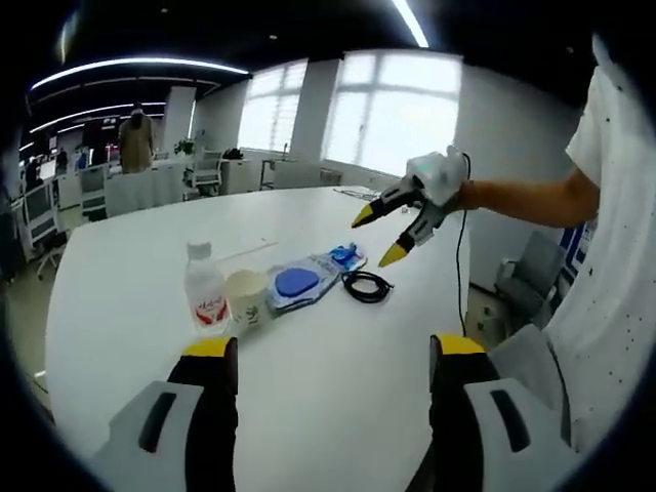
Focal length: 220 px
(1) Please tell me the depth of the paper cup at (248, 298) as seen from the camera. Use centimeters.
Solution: 30.0
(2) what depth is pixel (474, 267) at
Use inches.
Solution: 83.4
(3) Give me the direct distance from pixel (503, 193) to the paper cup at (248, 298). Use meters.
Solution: 0.443
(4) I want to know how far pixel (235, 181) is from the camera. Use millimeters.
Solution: 3101
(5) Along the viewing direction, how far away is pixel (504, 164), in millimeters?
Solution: 1640
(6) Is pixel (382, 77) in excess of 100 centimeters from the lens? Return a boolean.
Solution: true
